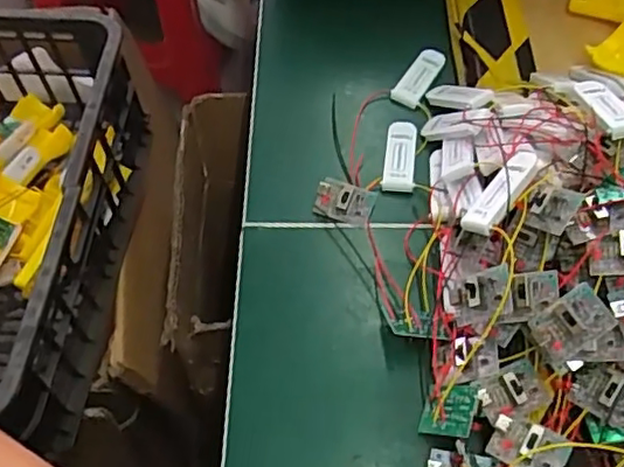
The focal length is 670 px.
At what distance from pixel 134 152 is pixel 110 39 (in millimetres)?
131

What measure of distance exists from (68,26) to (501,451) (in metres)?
0.558

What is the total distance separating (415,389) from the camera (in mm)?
365

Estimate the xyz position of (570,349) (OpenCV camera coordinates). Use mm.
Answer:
(124, 56, 316)

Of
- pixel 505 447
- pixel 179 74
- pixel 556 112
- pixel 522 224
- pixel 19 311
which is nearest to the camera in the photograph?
pixel 505 447

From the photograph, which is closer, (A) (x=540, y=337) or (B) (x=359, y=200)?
(A) (x=540, y=337)

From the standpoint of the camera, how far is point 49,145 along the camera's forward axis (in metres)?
0.713

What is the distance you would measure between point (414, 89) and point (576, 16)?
0.467ft

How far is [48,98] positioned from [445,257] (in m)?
0.545

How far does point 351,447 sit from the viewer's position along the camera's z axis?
0.351m

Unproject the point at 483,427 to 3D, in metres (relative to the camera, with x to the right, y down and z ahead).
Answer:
(0.086, 0.097, 0.333)

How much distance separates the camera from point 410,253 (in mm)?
411

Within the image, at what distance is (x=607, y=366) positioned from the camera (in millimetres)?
329

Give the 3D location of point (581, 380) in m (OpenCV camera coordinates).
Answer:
(0.137, 0.075, 0.334)

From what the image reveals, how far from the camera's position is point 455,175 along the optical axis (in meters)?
0.408

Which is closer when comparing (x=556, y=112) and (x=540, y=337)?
(x=540, y=337)

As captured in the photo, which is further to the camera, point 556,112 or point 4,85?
point 4,85

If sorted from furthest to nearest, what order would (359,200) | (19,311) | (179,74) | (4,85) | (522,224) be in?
(179,74) → (4,85) → (19,311) → (359,200) → (522,224)

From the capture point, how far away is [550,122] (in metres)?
0.385

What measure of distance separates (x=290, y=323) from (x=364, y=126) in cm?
15.4

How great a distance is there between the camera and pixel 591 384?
0.330 metres

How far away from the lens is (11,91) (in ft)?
2.484

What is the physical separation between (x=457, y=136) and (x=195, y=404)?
42.9 centimetres
